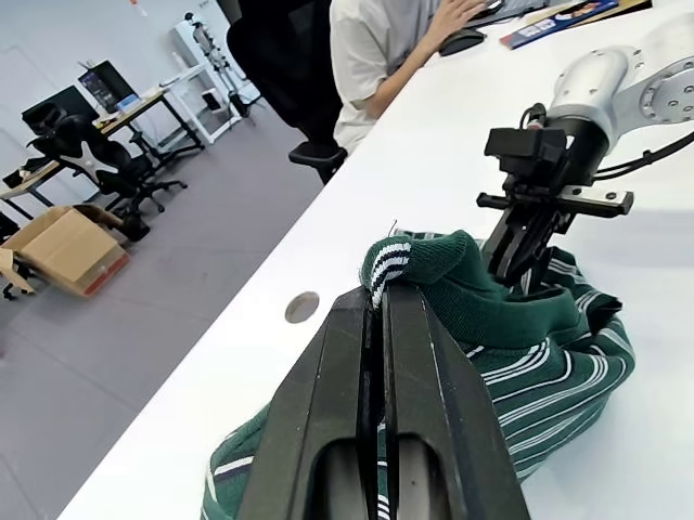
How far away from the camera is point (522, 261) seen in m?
0.240

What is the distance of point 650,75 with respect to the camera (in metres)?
0.234

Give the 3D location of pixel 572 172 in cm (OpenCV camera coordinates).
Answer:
(16.1, -7.9, 24.6)

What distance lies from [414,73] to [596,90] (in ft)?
2.394

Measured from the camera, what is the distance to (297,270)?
48.7cm

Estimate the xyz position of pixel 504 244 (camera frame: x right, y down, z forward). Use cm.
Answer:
(11.5, -2.6, 25.5)

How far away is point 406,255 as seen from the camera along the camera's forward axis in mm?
85

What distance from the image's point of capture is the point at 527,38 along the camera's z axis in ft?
2.160

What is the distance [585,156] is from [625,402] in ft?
0.596

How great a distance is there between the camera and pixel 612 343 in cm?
19.7

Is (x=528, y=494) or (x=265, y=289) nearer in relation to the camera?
(x=528, y=494)

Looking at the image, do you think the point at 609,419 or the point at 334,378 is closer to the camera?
the point at 334,378

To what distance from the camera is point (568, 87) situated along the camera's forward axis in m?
0.267

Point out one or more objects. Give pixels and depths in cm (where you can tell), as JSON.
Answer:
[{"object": "cardboard box", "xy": [65, 249]}, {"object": "small round grommet", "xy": [301, 307], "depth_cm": 43.2}, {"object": "T-shirt", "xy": [510, 359]}]

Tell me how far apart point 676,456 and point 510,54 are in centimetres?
77.2

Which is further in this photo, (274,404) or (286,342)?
(286,342)

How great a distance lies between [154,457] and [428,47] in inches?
39.77

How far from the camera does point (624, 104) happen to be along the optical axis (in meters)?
0.250
